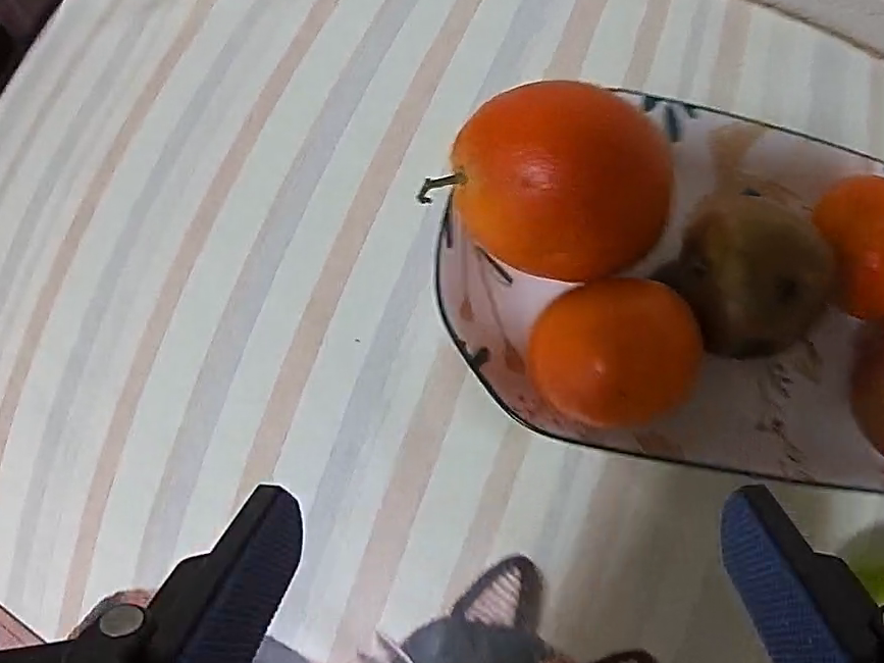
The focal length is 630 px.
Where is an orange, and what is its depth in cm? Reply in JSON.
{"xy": [614, 352], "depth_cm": 20.3}
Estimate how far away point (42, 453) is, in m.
0.252
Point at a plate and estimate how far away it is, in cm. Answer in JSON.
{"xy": [772, 417], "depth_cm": 24.9}
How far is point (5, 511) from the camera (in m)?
0.244
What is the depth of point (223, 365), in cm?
26.5
